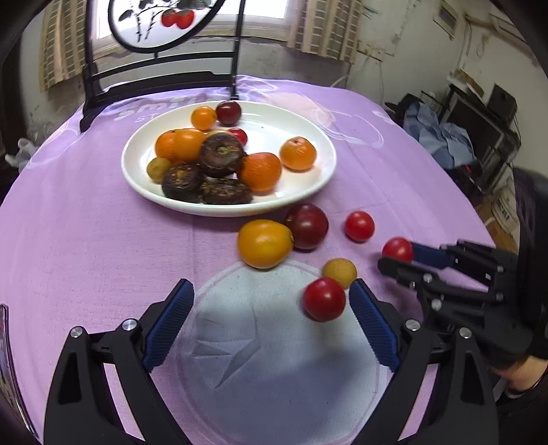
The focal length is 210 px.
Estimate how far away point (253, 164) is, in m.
0.186
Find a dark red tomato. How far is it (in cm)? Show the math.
Pixel: (307, 221)
Edges: (298, 204), (317, 246)
Size in pixels = sqrt((317 - 298)^2 + (246 - 204)^2) = 46 px
Actual size: about 3.8 cm
Depth = focal length * actual size / size in pixels = 210 * 3.8 / 46 = 17.3 cm
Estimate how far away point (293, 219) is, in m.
0.168
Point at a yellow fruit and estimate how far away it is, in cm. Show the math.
Pixel: (265, 241)
Edges: (237, 244), (293, 244)
Size in pixels = 293 - 237 = 56 px
Actual size: about 4.1 cm
Depth = focal length * actual size / size in pixels = 210 * 4.1 / 56 = 15.4 cm
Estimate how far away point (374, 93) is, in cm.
100.5
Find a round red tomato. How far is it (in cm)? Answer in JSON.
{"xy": [360, 224], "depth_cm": 18.8}
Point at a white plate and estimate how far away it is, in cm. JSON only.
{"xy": [269, 125], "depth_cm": 30.9}
